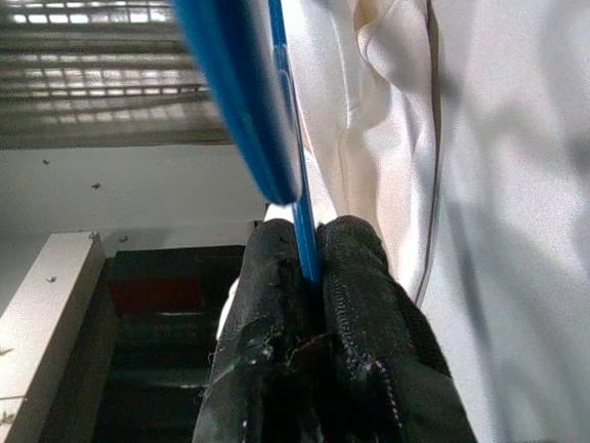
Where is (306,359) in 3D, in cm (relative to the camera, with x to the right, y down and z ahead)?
(0.2, 2.0, 6.1)

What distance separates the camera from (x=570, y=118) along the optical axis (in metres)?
0.097

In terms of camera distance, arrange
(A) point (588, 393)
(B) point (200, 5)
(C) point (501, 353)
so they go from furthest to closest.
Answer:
1. (C) point (501, 353)
2. (A) point (588, 393)
3. (B) point (200, 5)

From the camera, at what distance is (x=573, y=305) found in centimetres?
9.9

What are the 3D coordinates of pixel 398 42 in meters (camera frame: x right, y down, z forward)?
(0.042, -0.072, 0.163)

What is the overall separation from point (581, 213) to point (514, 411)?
0.211 feet

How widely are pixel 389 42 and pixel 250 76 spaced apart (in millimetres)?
135

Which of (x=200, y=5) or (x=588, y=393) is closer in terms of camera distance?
(x=200, y=5)

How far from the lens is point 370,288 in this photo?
2.69 inches

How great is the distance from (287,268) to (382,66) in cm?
12.7

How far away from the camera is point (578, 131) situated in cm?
9.5

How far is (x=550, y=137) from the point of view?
0.103 meters

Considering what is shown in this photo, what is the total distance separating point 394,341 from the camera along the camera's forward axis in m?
0.061

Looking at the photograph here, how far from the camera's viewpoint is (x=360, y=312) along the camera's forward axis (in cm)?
6.4

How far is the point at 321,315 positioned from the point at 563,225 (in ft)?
0.227

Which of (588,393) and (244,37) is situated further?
(588,393)

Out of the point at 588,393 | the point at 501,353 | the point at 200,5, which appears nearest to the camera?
the point at 200,5

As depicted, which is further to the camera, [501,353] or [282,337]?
[501,353]

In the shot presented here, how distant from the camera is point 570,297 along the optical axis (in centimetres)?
10.0

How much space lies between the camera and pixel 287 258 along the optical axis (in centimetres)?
7.6

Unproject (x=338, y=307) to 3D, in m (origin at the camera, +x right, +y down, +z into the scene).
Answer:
(0.007, 0.014, 0.067)

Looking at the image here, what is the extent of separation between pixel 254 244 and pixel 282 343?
2.9 cm
